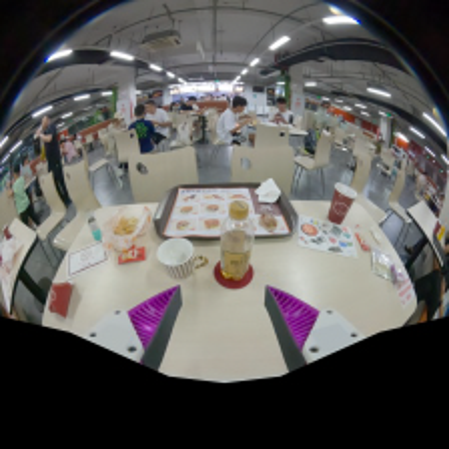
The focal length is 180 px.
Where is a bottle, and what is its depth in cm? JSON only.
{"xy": [237, 231], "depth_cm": 27.6}
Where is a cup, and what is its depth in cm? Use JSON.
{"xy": [177, 255], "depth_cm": 39.8}
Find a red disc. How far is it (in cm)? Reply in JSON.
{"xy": [227, 283], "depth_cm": 36.5}
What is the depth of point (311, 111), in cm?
502.1
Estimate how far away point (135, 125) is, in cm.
177.8
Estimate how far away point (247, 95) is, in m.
5.423
